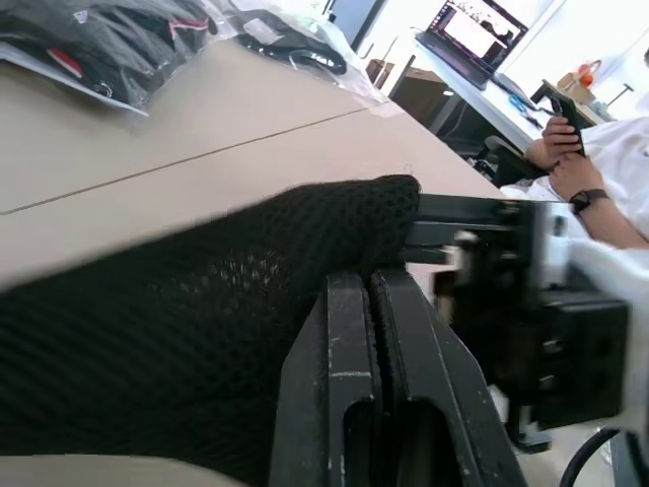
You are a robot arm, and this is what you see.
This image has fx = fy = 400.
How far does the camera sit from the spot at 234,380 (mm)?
Approximately 94mm
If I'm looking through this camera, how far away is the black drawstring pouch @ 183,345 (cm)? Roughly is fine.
Approximately 10cm
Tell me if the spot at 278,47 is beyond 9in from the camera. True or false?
True
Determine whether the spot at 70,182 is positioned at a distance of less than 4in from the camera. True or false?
False
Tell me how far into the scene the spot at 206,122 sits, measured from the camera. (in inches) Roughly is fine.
Approximately 13in
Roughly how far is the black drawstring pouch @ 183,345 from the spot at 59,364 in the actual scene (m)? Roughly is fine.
Approximately 0.04m
